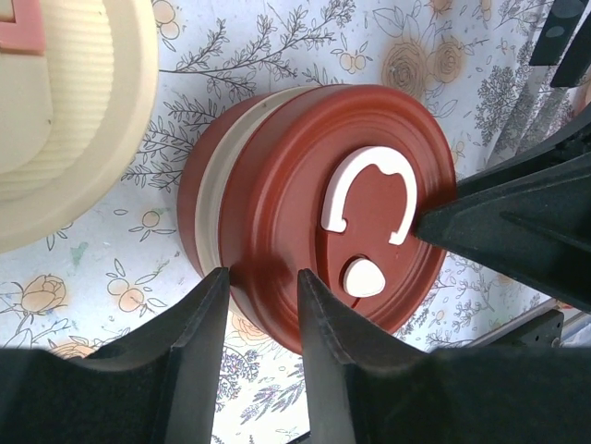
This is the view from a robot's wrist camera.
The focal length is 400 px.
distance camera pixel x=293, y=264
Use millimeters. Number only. 149
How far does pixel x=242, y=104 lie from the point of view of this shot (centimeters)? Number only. 18.4
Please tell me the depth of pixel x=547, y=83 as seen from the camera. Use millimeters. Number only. 327
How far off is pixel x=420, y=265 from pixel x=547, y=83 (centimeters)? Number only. 23.5
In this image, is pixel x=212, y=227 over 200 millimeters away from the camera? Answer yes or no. no
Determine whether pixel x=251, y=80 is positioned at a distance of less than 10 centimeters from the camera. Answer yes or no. no
